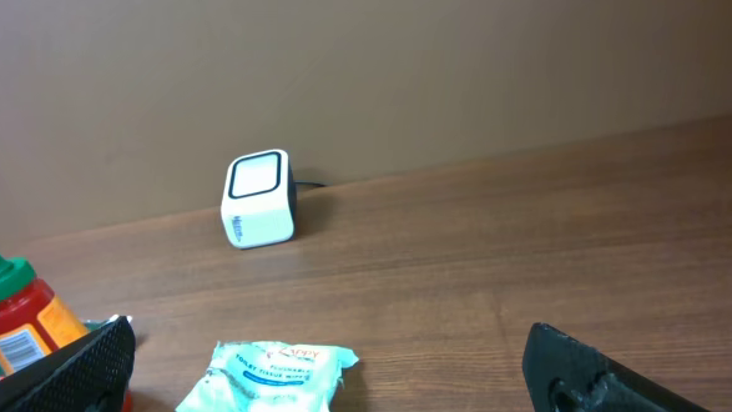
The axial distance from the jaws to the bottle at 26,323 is 0.13 m.
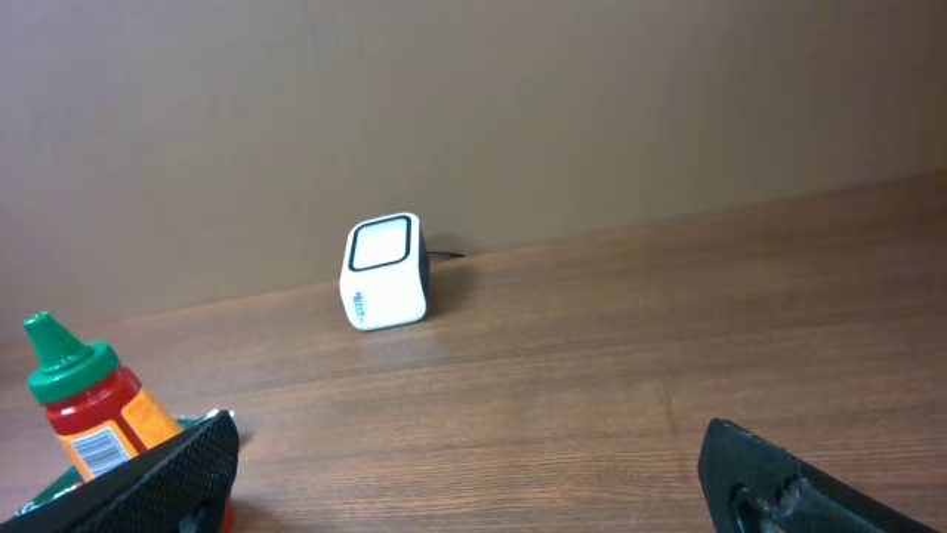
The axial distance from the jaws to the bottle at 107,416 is 0.13 m.
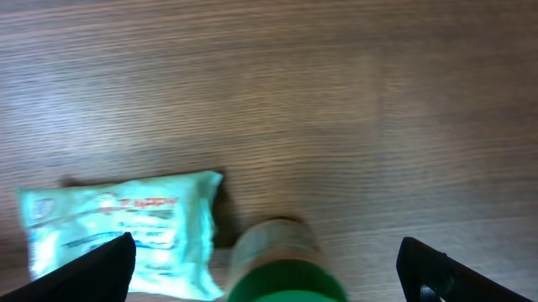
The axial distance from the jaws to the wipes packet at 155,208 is 0.06 m.
